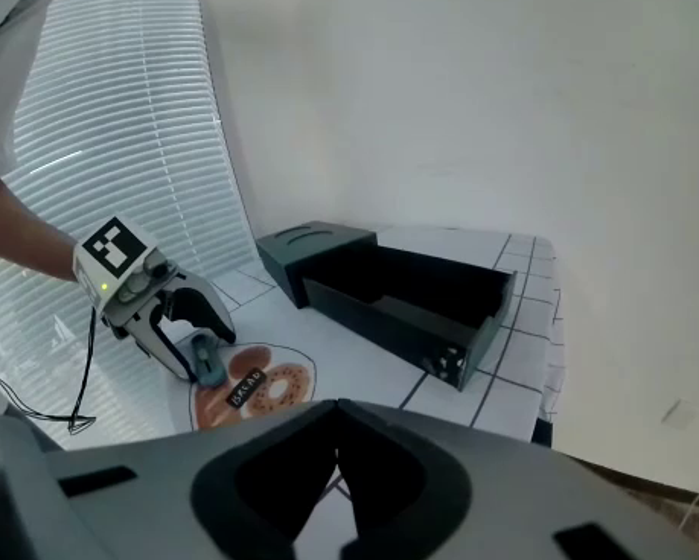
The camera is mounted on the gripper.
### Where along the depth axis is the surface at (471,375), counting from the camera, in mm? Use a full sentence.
In camera coordinates, the surface at (471,375) has a depth of 167 millimeters.

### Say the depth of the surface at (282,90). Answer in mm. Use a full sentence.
From the viewpoint of this photo, the surface at (282,90) is 531 millimeters away.

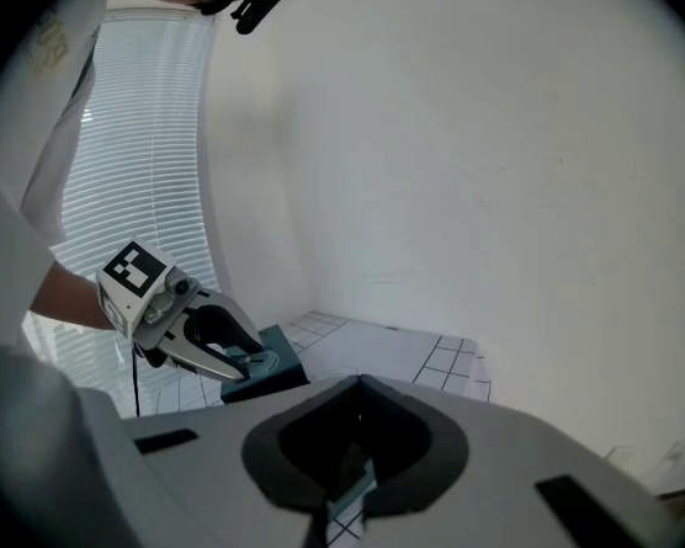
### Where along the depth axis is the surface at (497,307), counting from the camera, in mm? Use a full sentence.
In camera coordinates, the surface at (497,307) has a depth of 273 millimeters.

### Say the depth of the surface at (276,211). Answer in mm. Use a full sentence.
From the viewpoint of this photo, the surface at (276,211) is 662 millimeters away.

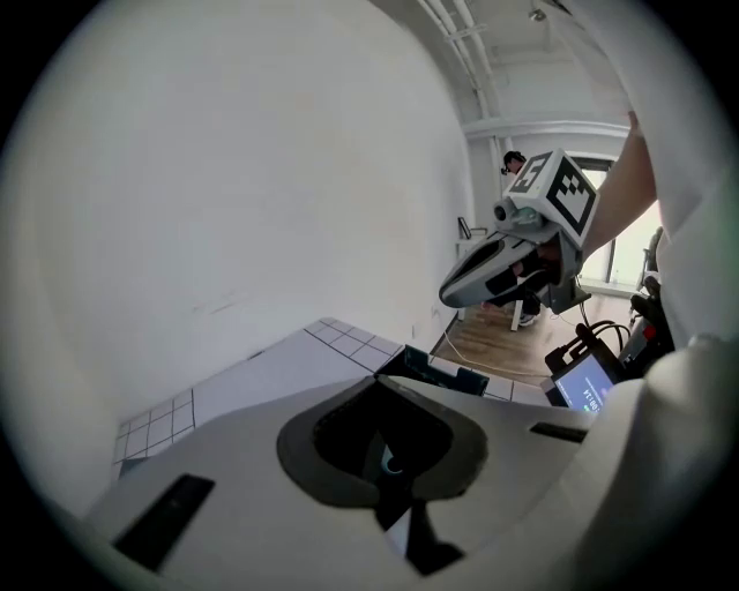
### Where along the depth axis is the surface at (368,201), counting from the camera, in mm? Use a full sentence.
In camera coordinates, the surface at (368,201) has a depth of 543 millimeters.

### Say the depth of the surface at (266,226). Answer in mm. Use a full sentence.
From the viewpoint of this photo, the surface at (266,226) is 331 millimeters away.

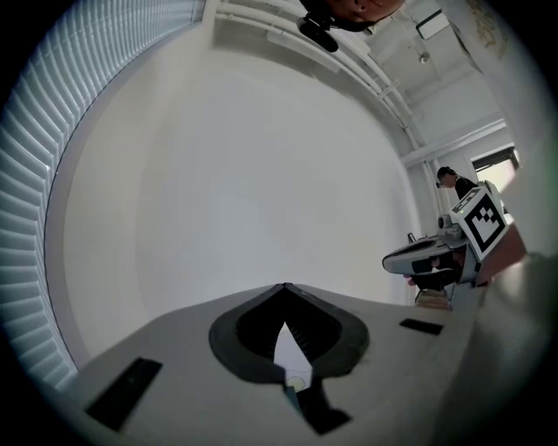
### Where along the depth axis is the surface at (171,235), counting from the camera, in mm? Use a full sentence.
In camera coordinates, the surface at (171,235) has a depth of 335 millimeters.

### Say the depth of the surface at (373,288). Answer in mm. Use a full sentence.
From the viewpoint of this photo, the surface at (373,288) is 664 millimeters away.

